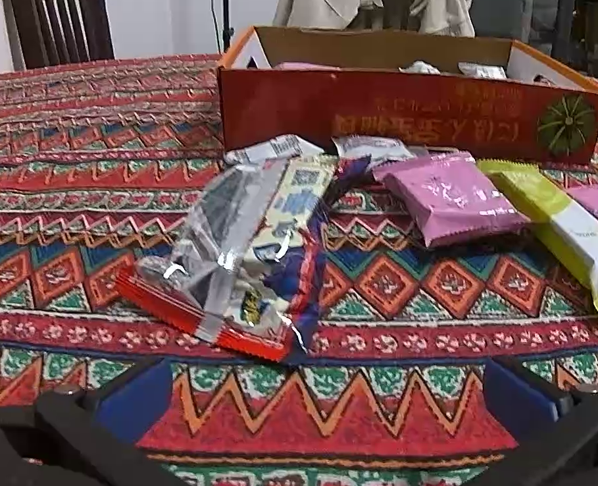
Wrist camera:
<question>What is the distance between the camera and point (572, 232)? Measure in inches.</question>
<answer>9.7 in</answer>
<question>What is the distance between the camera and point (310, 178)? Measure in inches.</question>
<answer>10.5 in</answer>
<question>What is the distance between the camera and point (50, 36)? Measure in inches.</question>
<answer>34.6 in</answer>
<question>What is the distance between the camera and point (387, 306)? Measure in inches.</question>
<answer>9.1 in</answer>
